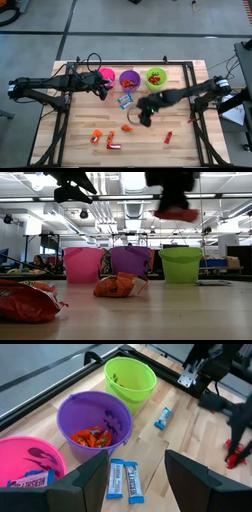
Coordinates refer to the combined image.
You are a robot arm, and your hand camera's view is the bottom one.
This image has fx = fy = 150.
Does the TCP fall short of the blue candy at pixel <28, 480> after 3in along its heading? yes
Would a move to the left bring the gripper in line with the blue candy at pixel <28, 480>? yes
